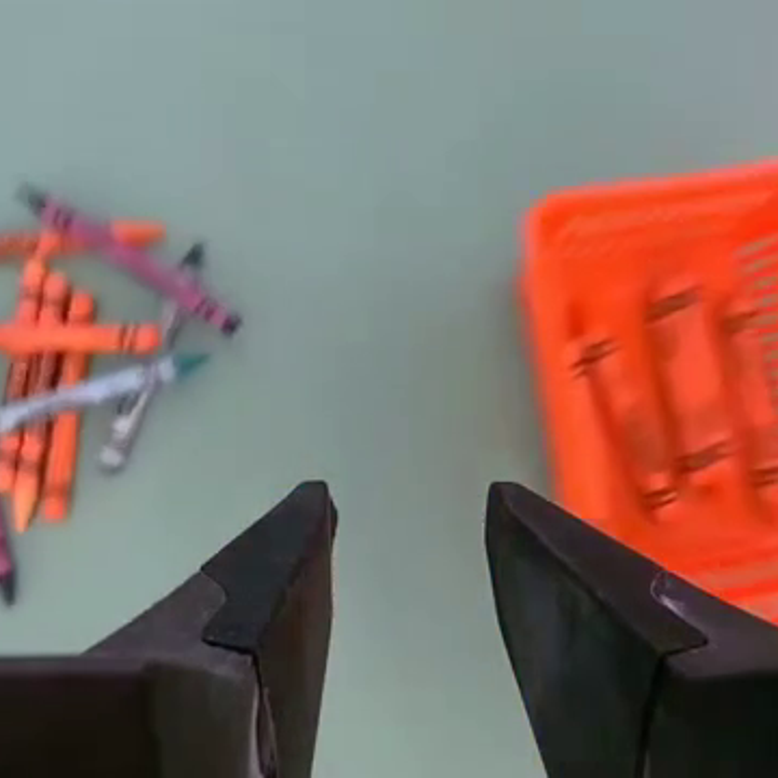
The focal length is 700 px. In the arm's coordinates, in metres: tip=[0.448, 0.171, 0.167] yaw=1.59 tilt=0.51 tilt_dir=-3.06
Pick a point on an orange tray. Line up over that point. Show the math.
Orange tray: at (729, 390)
Spot straight below the gripper: (387, 510)
Error right in the image ≈ 0.131 m
Error up in the image ≈ 0.044 m
Image right, in the arm's axes = (cos(yaw), sin(yaw)) = (cos(1.59), sin(1.59)) = (-0.019, 1.000)
Image up, in the arm's axes = (-sin(yaw), cos(yaw)) = (-1.000, -0.019)
Move = error right × image right + error up × image up = 0.131 × (-0.019, 1.000) + 0.044 × (-1.000, -0.019) = (-0.046, 0.130) m
New position = tip + move = (0.448, 0.171) + (-0.046, 0.130) = (0.402, 0.301) m
Length of the move = √((-0.046)² + 0.130²) = 0.138 m
Lined up before moving (within 0.02 m)? 0.138 ≥ 0.02, so no
